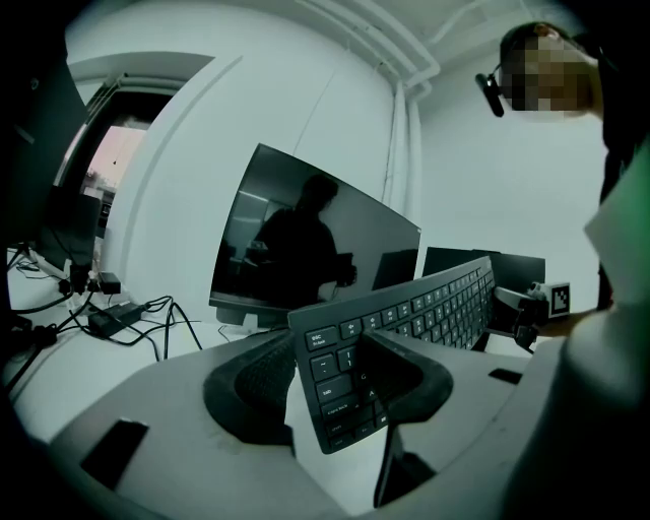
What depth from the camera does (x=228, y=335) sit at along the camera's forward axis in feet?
1.07

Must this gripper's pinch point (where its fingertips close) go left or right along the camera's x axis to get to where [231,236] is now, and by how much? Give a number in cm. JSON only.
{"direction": "left", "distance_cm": 19.9}

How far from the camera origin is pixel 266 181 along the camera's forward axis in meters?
0.29

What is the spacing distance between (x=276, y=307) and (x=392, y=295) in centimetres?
27.7

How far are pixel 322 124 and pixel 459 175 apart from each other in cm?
97.1

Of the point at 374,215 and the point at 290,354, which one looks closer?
the point at 290,354

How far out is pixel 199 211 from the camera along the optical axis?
393 mm

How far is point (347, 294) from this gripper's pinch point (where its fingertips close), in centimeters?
29.9

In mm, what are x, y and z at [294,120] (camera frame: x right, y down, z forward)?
(-148, -604, 519)

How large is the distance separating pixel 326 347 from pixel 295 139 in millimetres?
723

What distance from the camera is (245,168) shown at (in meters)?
0.45

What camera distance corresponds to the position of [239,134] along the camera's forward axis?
0.42 metres

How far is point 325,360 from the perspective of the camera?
9.3 cm

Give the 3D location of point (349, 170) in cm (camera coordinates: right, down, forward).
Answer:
(10.5, -43.6, 67.8)

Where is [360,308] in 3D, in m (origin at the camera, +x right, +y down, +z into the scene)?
(0.022, 0.033, 0.101)

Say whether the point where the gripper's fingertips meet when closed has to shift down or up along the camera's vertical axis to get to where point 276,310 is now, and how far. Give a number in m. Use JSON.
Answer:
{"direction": "down", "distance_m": 0.058}

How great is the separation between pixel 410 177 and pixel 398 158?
20.5 cm

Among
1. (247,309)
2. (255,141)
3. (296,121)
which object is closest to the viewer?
(247,309)

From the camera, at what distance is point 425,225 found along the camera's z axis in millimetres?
971

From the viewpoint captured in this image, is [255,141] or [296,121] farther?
[296,121]

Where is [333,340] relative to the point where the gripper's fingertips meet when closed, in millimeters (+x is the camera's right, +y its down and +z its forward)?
(-4, 1, -15)

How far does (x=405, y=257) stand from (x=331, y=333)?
501 millimetres

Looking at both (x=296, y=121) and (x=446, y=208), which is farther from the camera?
(x=446, y=208)

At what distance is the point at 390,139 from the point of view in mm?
839

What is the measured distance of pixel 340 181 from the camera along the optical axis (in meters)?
0.38

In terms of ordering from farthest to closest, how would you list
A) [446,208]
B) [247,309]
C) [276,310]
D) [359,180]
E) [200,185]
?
[446,208]
[359,180]
[200,185]
[276,310]
[247,309]

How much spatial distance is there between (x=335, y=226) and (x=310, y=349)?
32.0 cm
